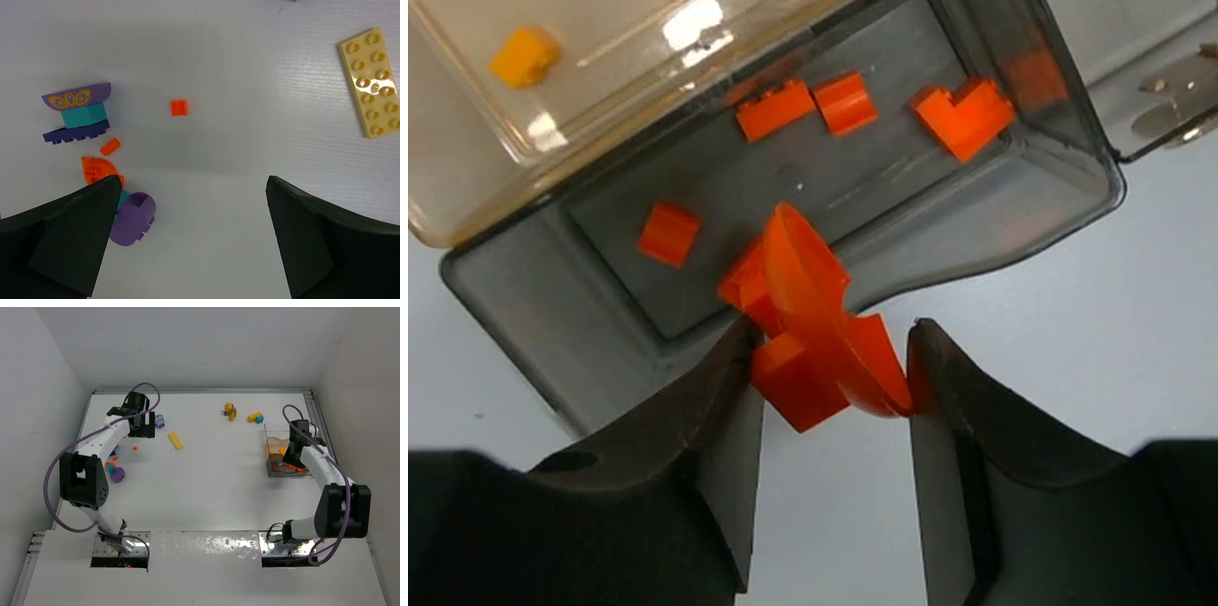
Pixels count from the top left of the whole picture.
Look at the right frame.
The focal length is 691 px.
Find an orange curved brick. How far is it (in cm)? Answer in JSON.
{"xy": [804, 307], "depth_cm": 12.3}
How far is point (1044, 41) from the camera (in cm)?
16.8
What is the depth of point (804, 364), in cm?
12.5
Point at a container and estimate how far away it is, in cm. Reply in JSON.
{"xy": [505, 301], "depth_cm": 17.9}
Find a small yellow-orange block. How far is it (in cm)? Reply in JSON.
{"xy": [526, 58], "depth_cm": 19.7}
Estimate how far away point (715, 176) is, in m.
0.229
